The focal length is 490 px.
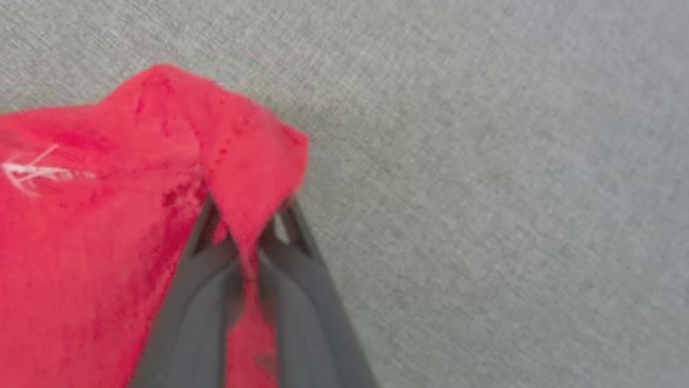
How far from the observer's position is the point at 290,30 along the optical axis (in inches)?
6.58

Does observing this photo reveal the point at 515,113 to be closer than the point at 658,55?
Yes

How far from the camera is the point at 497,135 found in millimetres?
192

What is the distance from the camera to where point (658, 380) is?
0.687ft

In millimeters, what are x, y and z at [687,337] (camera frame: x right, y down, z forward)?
(129, 54, 215)

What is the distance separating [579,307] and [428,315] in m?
0.059

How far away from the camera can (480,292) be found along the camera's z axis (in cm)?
18.5

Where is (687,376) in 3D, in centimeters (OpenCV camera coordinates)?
(12.9, 6.9, 21.4)

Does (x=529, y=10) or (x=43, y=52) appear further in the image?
(x=529, y=10)

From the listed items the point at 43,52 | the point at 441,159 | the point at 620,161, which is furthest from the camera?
the point at 620,161

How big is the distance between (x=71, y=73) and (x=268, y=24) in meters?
0.069

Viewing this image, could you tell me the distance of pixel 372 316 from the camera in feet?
0.565

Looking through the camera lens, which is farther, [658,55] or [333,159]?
[658,55]

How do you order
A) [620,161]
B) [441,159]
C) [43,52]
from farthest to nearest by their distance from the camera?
[620,161], [441,159], [43,52]

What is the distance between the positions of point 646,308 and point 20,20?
9.79 inches

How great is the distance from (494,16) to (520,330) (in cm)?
11.6

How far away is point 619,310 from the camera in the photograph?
8.04 inches

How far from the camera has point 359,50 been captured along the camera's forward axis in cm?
17.5

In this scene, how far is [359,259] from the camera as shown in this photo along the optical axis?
0.171 meters

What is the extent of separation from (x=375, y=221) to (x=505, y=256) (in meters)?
0.050

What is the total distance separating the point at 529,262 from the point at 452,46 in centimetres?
8.3

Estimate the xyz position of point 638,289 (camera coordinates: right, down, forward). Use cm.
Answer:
(10.8, 3.5, 20.8)

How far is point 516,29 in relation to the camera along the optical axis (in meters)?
0.199
